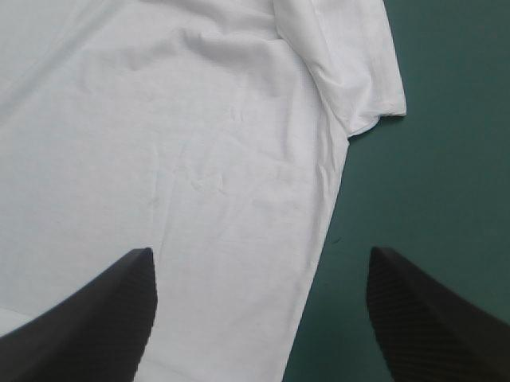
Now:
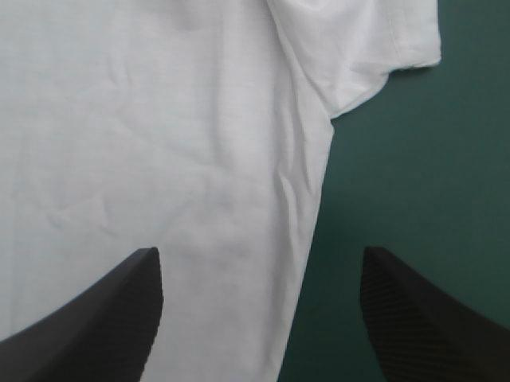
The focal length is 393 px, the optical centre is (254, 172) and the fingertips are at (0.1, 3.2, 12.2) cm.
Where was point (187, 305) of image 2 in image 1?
[263, 233]
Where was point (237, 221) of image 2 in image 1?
[294, 190]
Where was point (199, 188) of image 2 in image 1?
[274, 172]
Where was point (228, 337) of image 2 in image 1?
[285, 252]
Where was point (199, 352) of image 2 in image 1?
[268, 259]
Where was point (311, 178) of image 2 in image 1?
[336, 164]
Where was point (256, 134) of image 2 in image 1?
[307, 145]
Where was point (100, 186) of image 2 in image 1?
[222, 169]
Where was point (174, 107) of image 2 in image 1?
[264, 132]
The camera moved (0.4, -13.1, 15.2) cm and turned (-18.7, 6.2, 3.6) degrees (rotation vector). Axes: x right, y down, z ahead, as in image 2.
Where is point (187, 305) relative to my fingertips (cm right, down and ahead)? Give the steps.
Same point in image 1: (263, 233)
Lens distortion: small
Without the rotation = (263, 233) rotated by (18.7, -6.2, -3.6) degrees = (220, 104)
Parallax in y = 104 - 305 = -201 px
Pixels from centre = 104 - 172 = -68 px
Depth = (focal length * move down - pixels from centre * move ahead) / parallax = (393 * (-13.1) - (-68) * 15.2) / (-201) = (-5148.3 - (-1033.6)) / (-201) = -4114.7 / (-201) = 20.5 cm
Right of the camera = (x - centre x) * depth / focal length = (187 - 254) * 20.5 / 393 = -3.5 cm
Down from the camera = (y - centre y) * depth / focal length = (305 - 172) * 20.5 / 393 = 6.9 cm
From the fingertips = (right, down, depth) - fingertips = (-3.5, 6.9, 20.5) - (0.1, 3.2, 12.2) = (-3.6, 3.7, 8.3) cm
Between the fingers? no
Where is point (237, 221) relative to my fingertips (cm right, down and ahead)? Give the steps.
Same point in image 1: (294, 190)
Lens distortion: small
Without the rotation = (294, 190) rotated by (18.7, -6.2, -3.6) degrees = (249, 58)
Parallax in y = 58 - 221 = -163 px
Pixels from centre = 58 - 172 = -114 px
Depth = (focal length * move down - pixels from centre * move ahead) / parallax = (393 * (-13.1) - (-114) * 15.2) / (-163) = (-5148.3 - (-1732.8)) / (-163) = -3415.5 / (-163) = 21.0 cm
Right of the camera = (x - centre x) * depth / focal length = (237 - 254) * 21.0 / 393 = -0.9 cm
Down from the camera = (y - centre y) * depth / focal length = (221 - 172) * 21.0 / 393 = 2.6 cm
From the fingertips = (right, down, depth) - fingertips = (-0.9, 2.6, 21.0) - (0.1, 3.2, 12.2) = (-1.0, -0.6, 8.8) cm
Between the fingers? no
